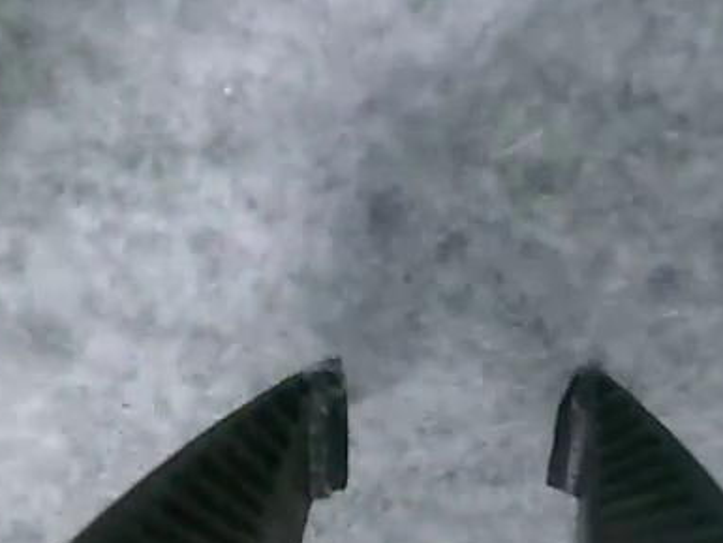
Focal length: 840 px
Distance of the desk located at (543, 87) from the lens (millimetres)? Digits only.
101
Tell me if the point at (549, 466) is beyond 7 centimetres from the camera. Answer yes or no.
Yes.
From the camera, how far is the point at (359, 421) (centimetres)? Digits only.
12.7
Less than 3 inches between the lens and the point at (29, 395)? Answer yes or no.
No.
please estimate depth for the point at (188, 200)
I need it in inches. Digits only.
4.4
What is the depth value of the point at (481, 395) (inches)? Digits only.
4.8
